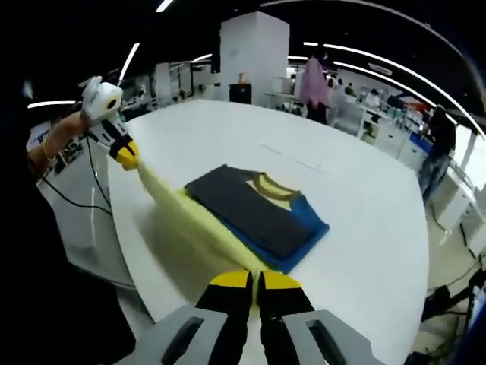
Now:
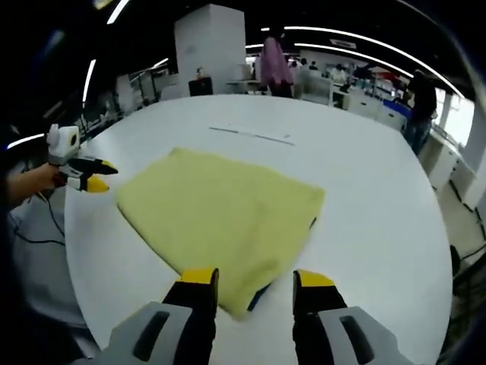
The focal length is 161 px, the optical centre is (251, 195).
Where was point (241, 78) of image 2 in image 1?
[279, 91]
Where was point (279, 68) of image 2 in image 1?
[317, 91]
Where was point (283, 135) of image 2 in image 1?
[316, 164]
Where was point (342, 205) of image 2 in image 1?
[349, 225]
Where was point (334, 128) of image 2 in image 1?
[357, 163]
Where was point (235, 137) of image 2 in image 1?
[279, 157]
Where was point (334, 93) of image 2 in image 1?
[365, 122]
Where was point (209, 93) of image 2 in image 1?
[248, 101]
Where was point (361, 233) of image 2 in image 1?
[357, 245]
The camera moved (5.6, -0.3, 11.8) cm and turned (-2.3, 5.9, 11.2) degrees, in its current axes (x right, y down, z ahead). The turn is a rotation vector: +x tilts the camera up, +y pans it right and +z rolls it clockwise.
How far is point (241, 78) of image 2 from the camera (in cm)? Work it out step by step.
Match in image 1: (279, 91)
Lens distortion: too large to triangulate
Depth ≈ 208.4 cm
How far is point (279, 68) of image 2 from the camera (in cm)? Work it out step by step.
Match in image 1: (317, 91)
Lens distortion: too large to triangulate
Depth ≈ 128.1 cm
